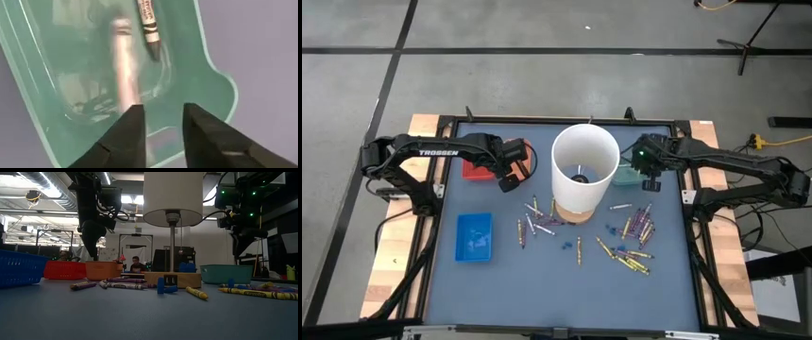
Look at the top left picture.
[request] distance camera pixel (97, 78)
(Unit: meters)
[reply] Roughly 0.194 m.
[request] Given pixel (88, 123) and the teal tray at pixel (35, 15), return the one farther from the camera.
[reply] Pixel (88, 123).
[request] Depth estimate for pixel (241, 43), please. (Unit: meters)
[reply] Its depth is about 0.237 m.
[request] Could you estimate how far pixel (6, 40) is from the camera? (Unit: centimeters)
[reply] Pixel (6, 40) sits about 11.9 cm away.
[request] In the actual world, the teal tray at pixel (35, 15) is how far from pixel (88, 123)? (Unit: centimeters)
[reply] Around 7.5 cm.
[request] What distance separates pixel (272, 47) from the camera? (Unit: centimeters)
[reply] Close to 25.1 cm.
